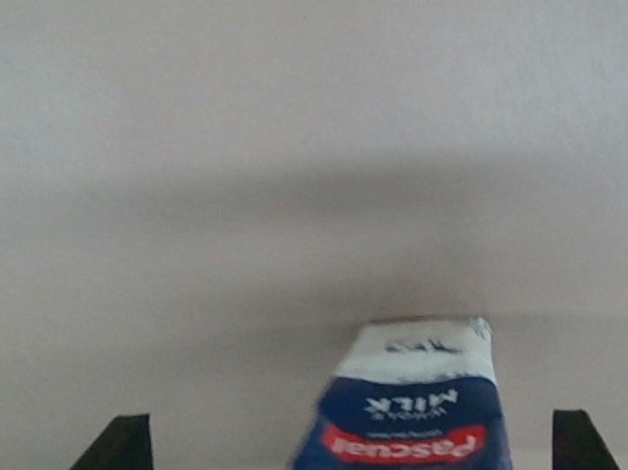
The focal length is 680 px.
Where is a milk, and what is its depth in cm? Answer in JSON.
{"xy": [406, 463], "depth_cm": 21.2}
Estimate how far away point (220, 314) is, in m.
0.41
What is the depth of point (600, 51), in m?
0.37
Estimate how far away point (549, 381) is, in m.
0.39
